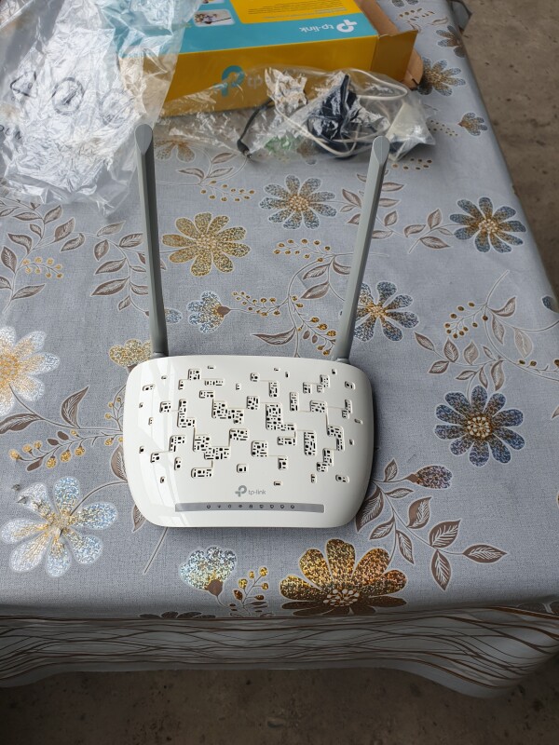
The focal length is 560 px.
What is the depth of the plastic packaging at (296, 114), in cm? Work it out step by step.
Edge pixels: (161, 117), (426, 120)
Physical span ≈ 30.8 cm
Span in the image = √((426 - 161)² + (120 - 117)²) = 265 px
Distance from the camera = focal length · physical span / span in the image = 560 · 30.8 / 265 = 65.1 cm
